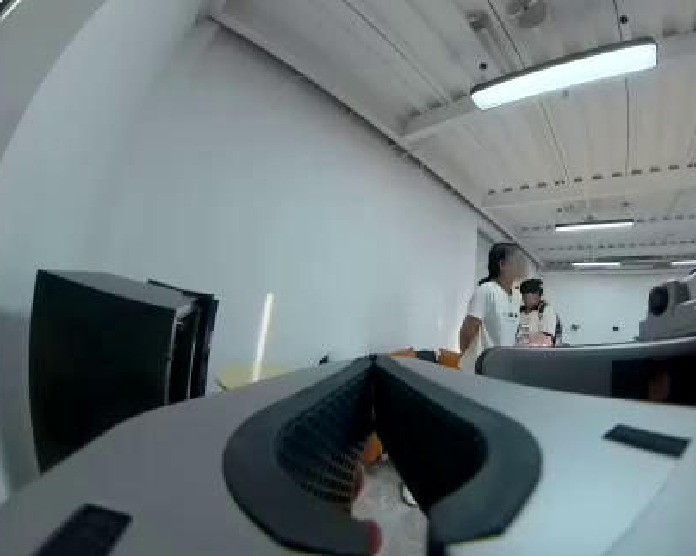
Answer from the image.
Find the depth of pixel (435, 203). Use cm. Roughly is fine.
283 centimeters.
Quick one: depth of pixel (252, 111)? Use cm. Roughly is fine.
148 centimeters.
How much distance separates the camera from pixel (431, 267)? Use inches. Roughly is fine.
112 inches.
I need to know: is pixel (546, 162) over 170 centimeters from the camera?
Yes.
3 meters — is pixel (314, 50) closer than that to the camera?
Yes.
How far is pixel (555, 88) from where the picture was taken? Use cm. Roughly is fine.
98 centimeters.
